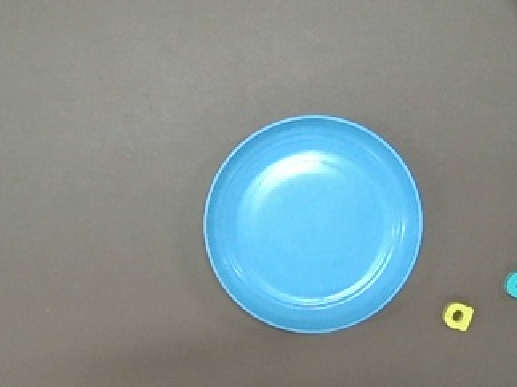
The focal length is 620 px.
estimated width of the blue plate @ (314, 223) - 19.8 cm
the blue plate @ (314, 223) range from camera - 57.8 cm
